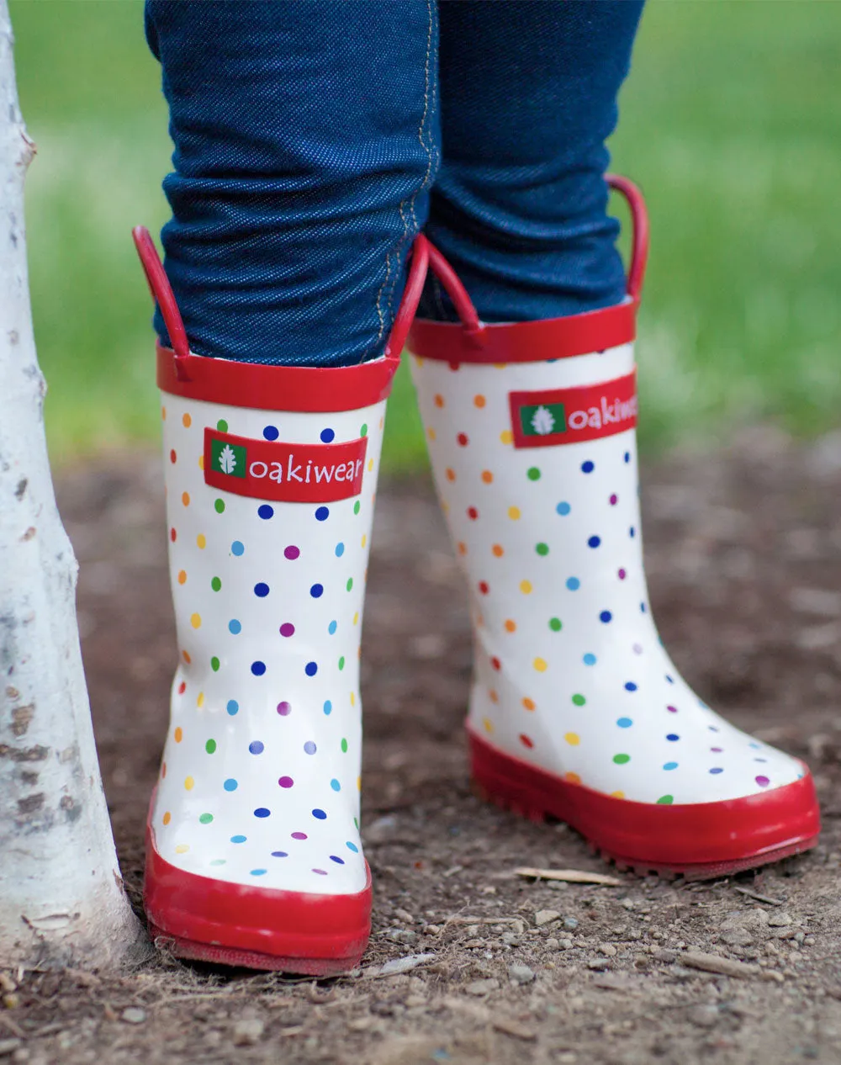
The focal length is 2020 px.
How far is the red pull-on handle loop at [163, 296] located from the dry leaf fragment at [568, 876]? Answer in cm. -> 33.7 cm
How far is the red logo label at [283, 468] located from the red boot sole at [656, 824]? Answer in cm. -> 25.2 cm
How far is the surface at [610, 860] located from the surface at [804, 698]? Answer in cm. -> 30.3 cm
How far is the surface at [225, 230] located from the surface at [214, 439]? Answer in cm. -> 9.2 cm
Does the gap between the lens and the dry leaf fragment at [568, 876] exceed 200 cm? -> no
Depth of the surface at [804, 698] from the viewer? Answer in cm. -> 124.1 cm
